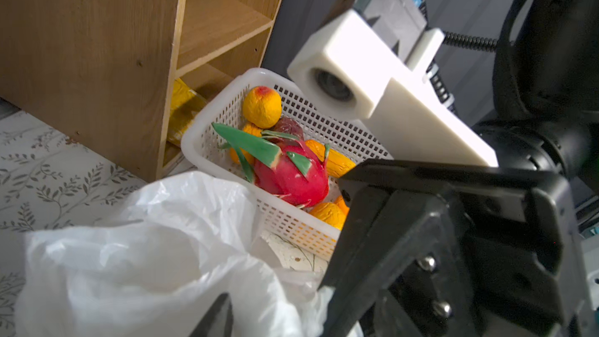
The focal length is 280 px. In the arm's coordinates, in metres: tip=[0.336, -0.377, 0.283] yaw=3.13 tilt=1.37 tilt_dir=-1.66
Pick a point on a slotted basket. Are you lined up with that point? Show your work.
Slotted basket: pixel (291, 229)
Where the gripper would land if lowered straight down: (296, 312)
Error right in the picture ≈ 0.069 m
Error up in the picture ≈ 0.190 m
Picture right, in the arm's axes = (cos(yaw), sin(yaw)) = (cos(3.13), sin(3.13)) = (-1.000, 0.012)
Picture up, in the arm's axes = (-sin(yaw), cos(yaw)) = (-0.012, -1.000)
Move = error right × picture right + error up × picture up = 0.069 × (-1.000, 0.012) + 0.190 × (-0.012, -1.000) = (-0.071, -0.189) m
Target = tip + move = (0.336, -0.377) + (-0.071, -0.189) = (0.265, -0.566) m
Length of the move = √((-0.071)² + (-0.189)²) = 0.202 m
Lined up (within 0.02 m)? 0.202 ≥ 0.02, so no
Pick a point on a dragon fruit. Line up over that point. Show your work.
Dragon fruit: pixel (291, 174)
Where the gripper would land if lowered straight down: (296, 312)
Error right in the picture ≈ 0.054 m
Error up in the picture ≈ 0.245 m
Picture right, in the arm's axes = (cos(yaw), sin(yaw)) = (cos(3.13), sin(3.13)) = (-1.000, 0.012)
Picture up, in the arm's axes = (-sin(yaw), cos(yaw)) = (-0.012, -1.000)
Move = error right × picture right + error up × picture up = 0.054 × (-1.000, 0.012) + 0.245 × (-0.012, -1.000) = (-0.057, -0.244) m
Target = tip + move = (0.336, -0.377) + (-0.057, -0.244) = (0.279, -0.621) m
Length of the move = √((-0.057)² + (-0.244)²) = 0.251 m
Already lined up (within 0.02 m)? 0.251 ≥ 0.02, so no
